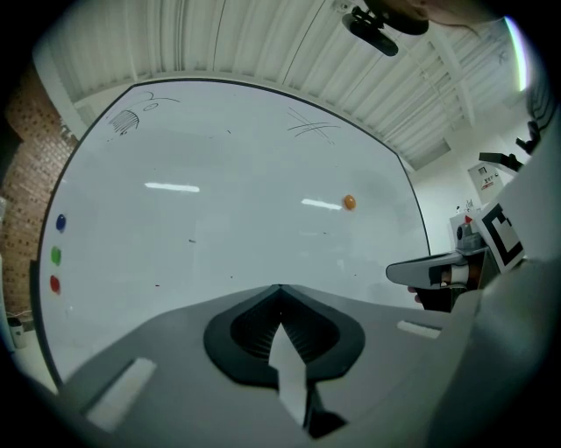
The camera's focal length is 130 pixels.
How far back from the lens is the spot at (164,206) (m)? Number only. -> 0.146
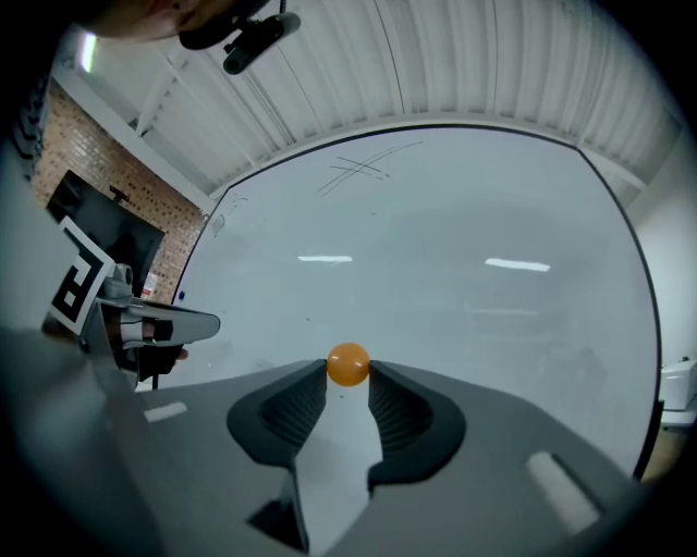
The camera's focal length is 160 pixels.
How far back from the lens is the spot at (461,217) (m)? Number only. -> 0.180
